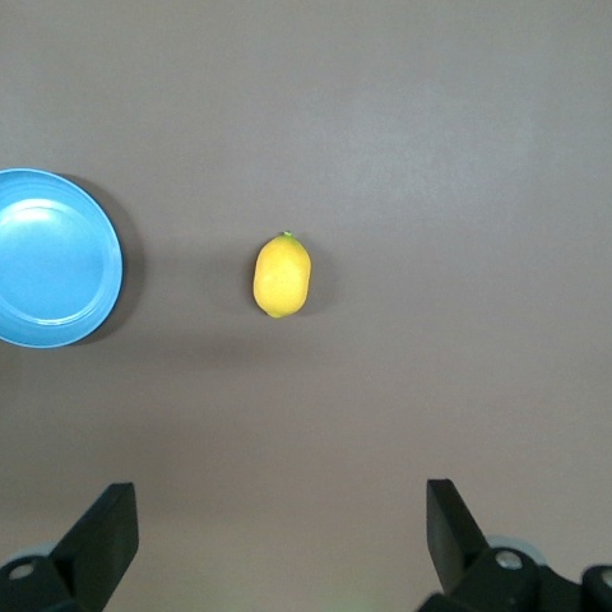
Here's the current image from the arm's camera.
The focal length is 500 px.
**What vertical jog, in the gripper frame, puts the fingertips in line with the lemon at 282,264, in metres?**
Up 0.064 metres.

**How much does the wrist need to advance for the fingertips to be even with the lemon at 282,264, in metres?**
Roughly 0.349 metres.

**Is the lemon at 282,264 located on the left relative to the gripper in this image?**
yes

